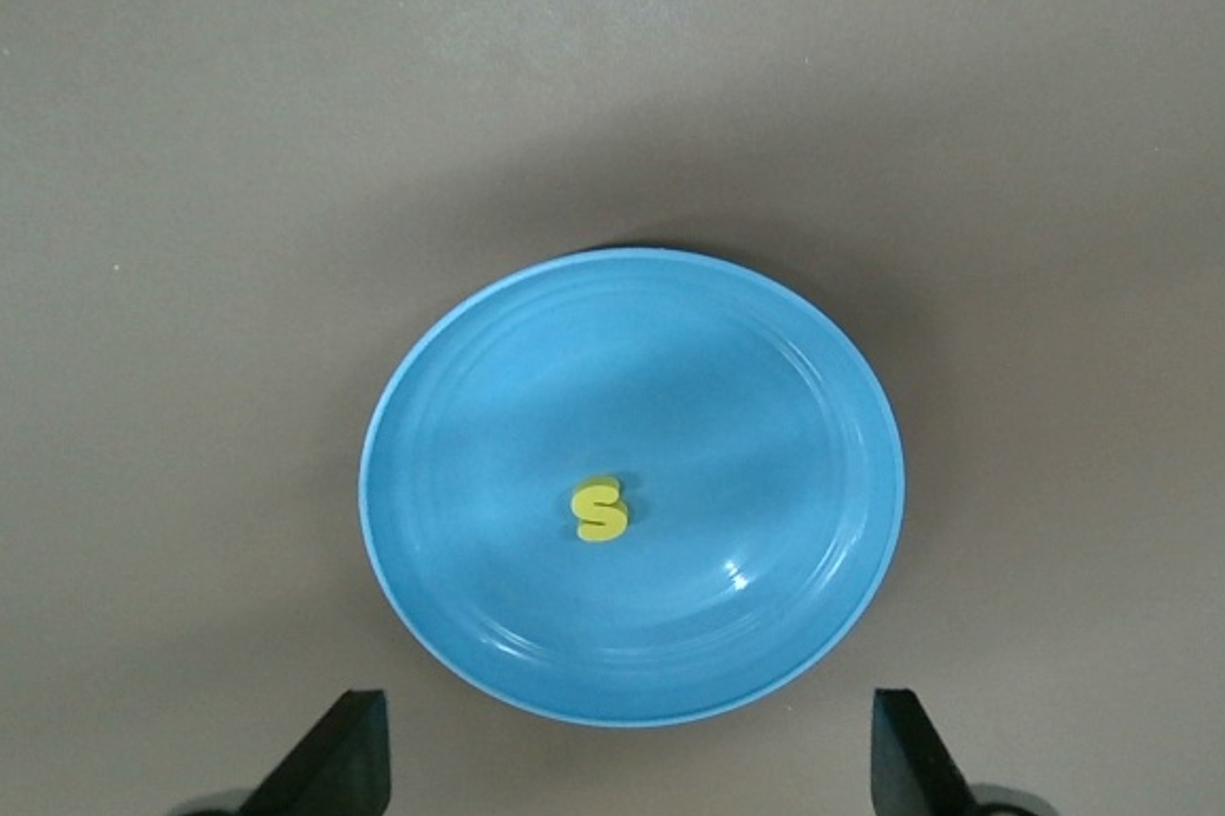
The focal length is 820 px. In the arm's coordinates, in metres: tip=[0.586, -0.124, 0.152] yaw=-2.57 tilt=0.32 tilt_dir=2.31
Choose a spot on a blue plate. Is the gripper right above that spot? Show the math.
Blue plate: at (666, 371)
Going straight down, the gripper lands at: (632, 405)
Gap right in the image ≈ 0.012 m
Gap up in the image ≈ 0.014 m
Image right, in the arm's axes = (cos(yaw), sin(yaw)) = (cos(-2.57), sin(-2.57)) = (-0.841, -0.541)
Image up, in the arm's axes = (-sin(yaw), cos(yaw)) = (0.541, -0.841)
Move = gap right × image right + gap up × image up = 0.012 × (-0.841, -0.541) + 0.014 × (0.541, -0.841) = (-0.003, -0.018) m
Goal = tip + move = (0.586, -0.124) + (-0.003, -0.018) = (0.583, -0.142) m
Length of the move = √((-0.003)² + (-0.018)²) = 0.018 m
Lined up (within 0.02 m)? 0.018 < 0.02, so yes
